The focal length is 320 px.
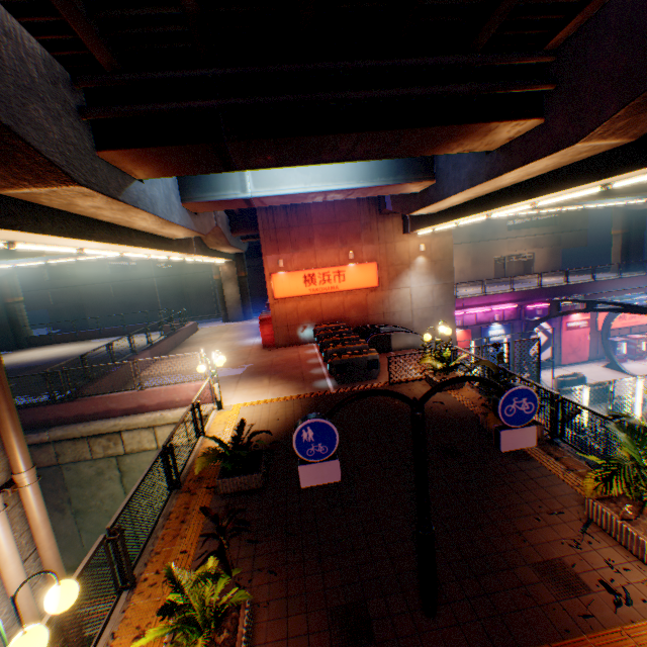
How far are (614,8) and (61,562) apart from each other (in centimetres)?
1250

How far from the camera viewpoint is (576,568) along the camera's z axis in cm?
496

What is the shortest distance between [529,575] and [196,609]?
15.9 feet

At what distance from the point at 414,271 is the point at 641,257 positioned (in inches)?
1398

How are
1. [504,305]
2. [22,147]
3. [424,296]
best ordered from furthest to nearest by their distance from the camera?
[504,305]
[424,296]
[22,147]

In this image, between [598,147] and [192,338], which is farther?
[192,338]

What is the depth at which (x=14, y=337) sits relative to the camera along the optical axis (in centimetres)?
3156

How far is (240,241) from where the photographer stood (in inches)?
1067

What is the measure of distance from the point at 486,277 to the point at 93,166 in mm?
51003

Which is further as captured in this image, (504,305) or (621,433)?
(504,305)

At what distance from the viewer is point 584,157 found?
309 inches

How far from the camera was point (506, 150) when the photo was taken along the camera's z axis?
28.2 feet

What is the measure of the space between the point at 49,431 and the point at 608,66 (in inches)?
729

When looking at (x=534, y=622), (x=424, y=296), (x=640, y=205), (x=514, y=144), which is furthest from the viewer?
(x=640, y=205)

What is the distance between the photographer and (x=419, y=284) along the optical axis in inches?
837

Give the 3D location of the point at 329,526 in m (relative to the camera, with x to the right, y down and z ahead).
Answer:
(0.11, 3.93, 6.28)

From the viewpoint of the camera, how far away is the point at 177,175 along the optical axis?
27.7 feet

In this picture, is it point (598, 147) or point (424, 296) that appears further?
point (424, 296)

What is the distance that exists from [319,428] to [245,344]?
19747 millimetres

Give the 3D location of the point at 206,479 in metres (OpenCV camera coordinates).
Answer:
(-2.92, 3.91, 8.10)

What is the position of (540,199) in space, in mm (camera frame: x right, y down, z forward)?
(6776, -3870, 10109)

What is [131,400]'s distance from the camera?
40.8 feet

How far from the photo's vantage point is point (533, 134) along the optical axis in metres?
7.69
